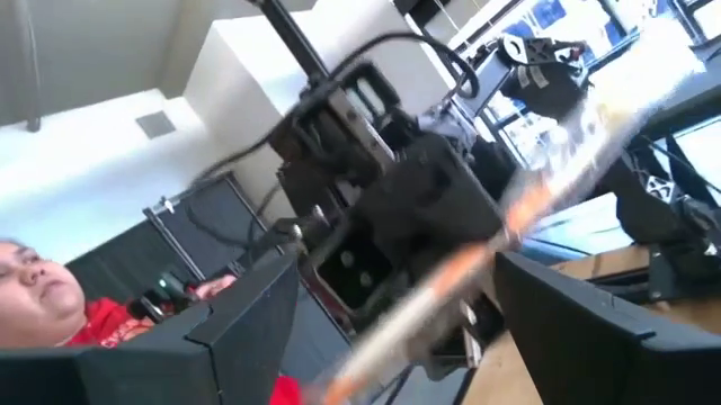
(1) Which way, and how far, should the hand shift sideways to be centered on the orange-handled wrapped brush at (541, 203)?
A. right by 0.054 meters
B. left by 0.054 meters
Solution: A
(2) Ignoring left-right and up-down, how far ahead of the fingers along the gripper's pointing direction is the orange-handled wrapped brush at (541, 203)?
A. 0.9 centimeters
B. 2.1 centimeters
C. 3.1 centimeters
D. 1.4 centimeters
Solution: C
